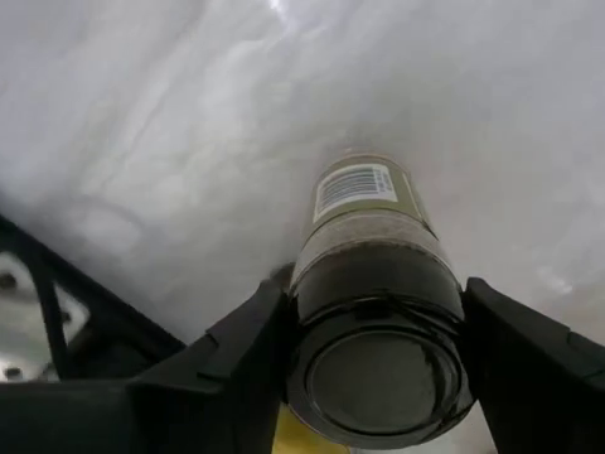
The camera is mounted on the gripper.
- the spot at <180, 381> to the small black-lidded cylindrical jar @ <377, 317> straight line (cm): 4
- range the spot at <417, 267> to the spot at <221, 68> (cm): 13
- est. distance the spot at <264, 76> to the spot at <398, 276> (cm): 12
